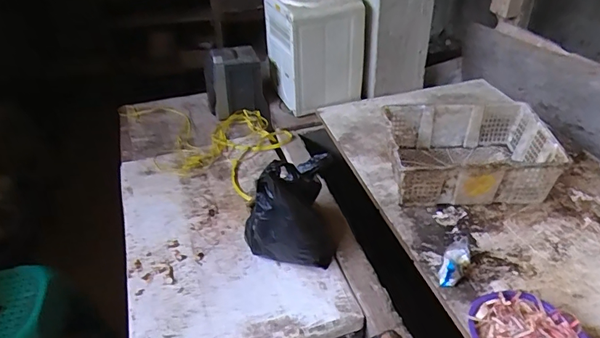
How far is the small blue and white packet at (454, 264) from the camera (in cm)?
110.8
